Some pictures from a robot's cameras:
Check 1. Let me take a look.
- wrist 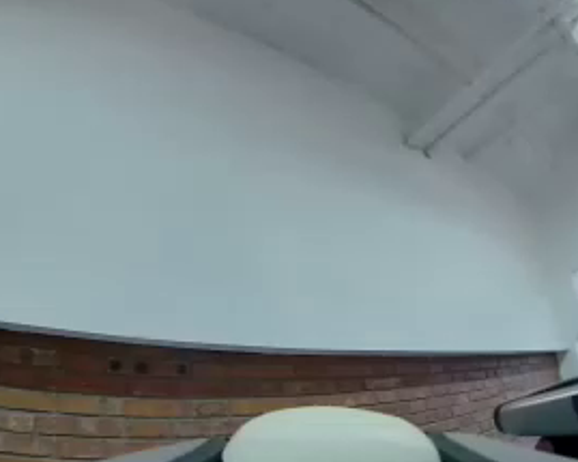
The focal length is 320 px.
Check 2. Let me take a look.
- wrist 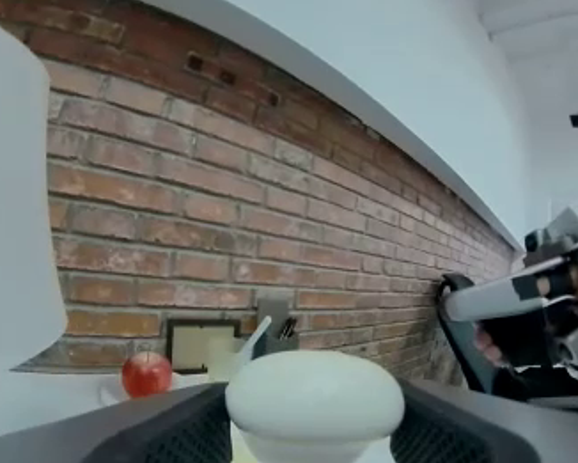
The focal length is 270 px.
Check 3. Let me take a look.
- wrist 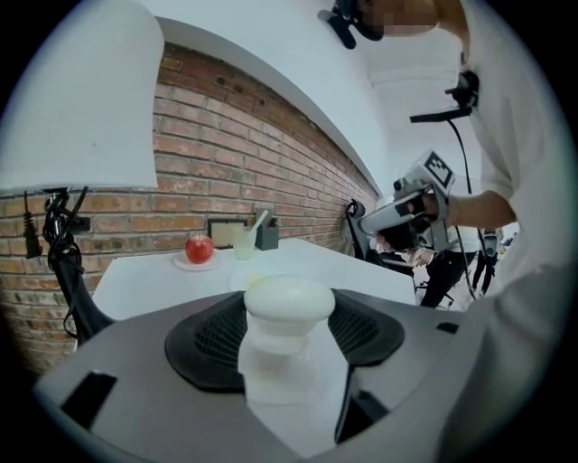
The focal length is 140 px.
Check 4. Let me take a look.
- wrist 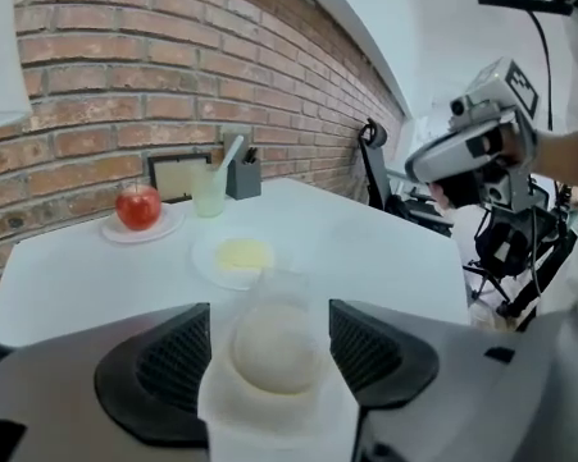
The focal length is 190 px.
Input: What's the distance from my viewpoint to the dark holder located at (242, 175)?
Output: 42.9 centimeters
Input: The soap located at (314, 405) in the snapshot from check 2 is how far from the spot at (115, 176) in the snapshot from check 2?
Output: 44.9 centimeters
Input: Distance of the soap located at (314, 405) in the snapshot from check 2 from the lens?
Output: 6.6 centimeters
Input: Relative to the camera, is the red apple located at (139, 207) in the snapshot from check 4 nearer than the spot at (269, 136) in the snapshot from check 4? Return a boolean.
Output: true
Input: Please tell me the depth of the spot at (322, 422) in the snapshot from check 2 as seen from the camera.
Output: 6.3 centimeters
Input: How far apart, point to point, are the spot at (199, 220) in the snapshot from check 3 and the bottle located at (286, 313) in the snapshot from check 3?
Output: 41.9 centimeters
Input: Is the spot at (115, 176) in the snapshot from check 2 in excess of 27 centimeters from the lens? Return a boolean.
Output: true
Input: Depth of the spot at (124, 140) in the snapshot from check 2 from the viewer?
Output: 39.7 centimeters
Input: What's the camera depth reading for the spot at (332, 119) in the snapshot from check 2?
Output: 67.6 centimeters
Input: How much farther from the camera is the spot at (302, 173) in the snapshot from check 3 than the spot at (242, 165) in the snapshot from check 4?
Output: 26.6 centimeters
